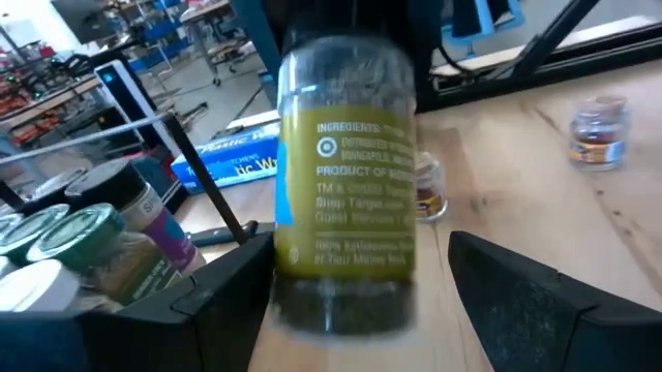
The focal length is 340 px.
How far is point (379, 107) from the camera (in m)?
0.092
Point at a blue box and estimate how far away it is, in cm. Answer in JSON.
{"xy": [238, 156], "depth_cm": 47.7}
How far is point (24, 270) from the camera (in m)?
0.159
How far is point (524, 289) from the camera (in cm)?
7.2
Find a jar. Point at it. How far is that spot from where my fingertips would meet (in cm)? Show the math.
Where the fingertips would meet: pixel (364, 247), depth ≈ 11.0 cm
Jar: pixel (601, 123), depth ≈ 27.9 cm
Forward = object depth − fingertip depth = 27.9 − 11.0 = 16.9 cm
Right of the fingertips ≈ 21.6 cm
Down from the fingertips ≈ -7.5 cm
Distance = √(forward² + right² + down²) = √(16.9² + 21.6² + (-7.5)²) = 28.4 cm
